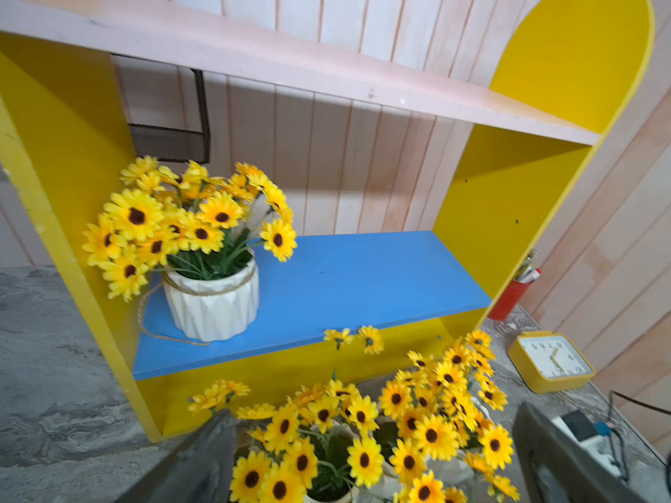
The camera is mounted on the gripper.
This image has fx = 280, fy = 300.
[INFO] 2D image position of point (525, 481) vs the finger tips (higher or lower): lower
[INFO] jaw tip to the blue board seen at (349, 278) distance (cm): 33.8
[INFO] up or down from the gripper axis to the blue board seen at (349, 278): down
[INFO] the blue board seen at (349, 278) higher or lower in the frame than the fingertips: higher
